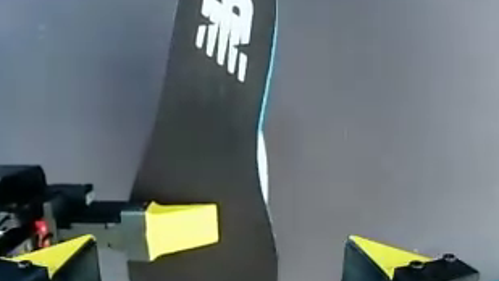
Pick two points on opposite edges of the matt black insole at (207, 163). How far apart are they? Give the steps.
Real size ≈ 6.3 cm
Endpoints: (141, 163), (257, 163)
Apparent size = 257 - 141 = 116 px
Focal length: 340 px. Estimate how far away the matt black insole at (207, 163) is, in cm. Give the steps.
Depth = focal length * real size / apparent size = 340 * 6.3 / 116 = 18.5 cm
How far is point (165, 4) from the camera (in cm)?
42.8
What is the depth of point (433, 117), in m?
0.42
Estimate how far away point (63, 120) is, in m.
0.44
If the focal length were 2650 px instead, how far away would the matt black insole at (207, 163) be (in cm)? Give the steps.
Depth = focal length * real size / apparent size = 2650 * 6.3 / 116 = 143.9 cm
